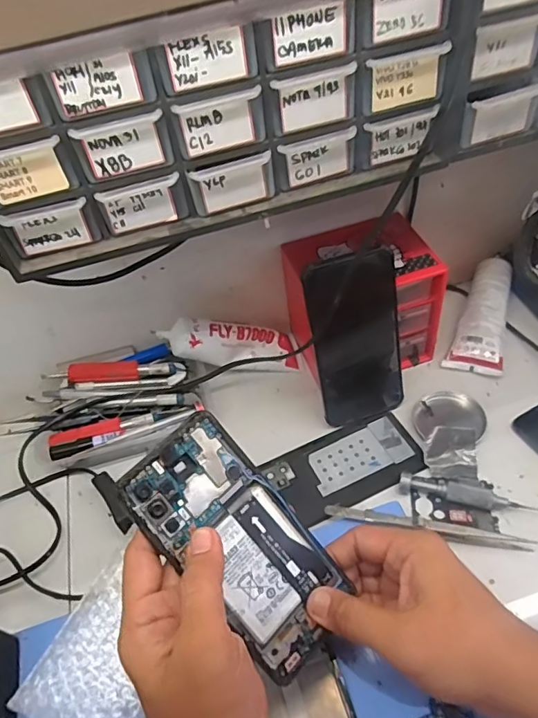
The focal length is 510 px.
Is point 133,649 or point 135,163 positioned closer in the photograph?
point 133,649

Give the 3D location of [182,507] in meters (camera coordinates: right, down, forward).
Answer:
(-0.051, 0.088, 0.301)

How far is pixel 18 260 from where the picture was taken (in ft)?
1.02

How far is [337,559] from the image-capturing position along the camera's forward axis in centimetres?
33.5

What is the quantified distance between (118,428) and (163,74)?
317mm

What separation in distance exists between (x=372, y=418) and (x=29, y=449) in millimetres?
320

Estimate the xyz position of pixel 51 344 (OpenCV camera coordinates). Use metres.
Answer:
(-0.217, -0.014, 0.508)

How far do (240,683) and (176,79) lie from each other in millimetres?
304

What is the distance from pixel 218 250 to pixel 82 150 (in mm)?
226

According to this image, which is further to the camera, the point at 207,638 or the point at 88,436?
the point at 88,436

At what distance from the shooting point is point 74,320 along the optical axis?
506 mm

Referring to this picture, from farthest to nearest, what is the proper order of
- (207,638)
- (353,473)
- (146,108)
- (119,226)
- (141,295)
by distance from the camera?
1. (141,295)
2. (353,473)
3. (119,226)
4. (146,108)
5. (207,638)

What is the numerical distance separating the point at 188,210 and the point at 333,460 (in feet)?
0.85

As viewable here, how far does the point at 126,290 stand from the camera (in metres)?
0.50

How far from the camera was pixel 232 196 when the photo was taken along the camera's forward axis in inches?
12.47

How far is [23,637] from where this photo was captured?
1.266ft

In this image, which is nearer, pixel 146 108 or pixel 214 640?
pixel 214 640

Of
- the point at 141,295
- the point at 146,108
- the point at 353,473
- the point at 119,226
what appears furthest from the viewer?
the point at 141,295

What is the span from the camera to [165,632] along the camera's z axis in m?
0.26

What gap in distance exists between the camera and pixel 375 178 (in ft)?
1.09

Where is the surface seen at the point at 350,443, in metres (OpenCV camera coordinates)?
(0.076, 0.079, 0.475)

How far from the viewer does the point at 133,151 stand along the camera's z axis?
11.22 inches

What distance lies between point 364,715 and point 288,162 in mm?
354
